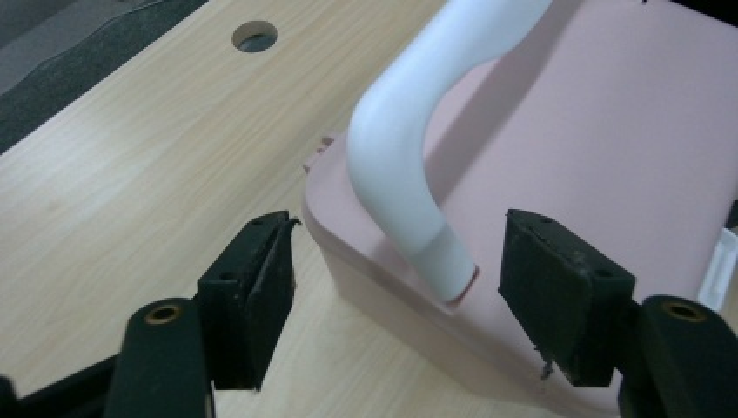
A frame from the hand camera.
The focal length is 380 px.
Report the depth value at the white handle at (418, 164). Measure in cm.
approximately 11.0 cm
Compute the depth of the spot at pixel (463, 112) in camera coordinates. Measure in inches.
approximately 7.2 in
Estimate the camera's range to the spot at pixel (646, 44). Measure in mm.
approximately 203 mm
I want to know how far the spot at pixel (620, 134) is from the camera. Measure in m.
approximately 0.182 m
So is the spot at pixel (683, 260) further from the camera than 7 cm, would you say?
yep
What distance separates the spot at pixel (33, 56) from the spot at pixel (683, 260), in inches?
approximately 62.3 in
